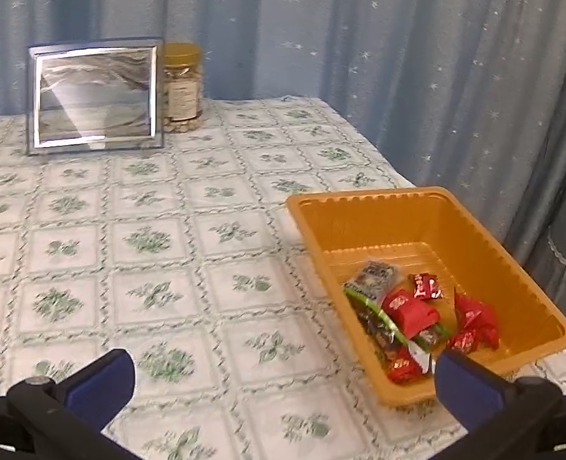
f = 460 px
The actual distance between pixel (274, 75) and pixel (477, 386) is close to 0.908 meters.
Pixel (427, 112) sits 1.055 meters from the camera.
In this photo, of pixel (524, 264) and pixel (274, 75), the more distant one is pixel (524, 264).
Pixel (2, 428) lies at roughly 0.079 meters from the camera.
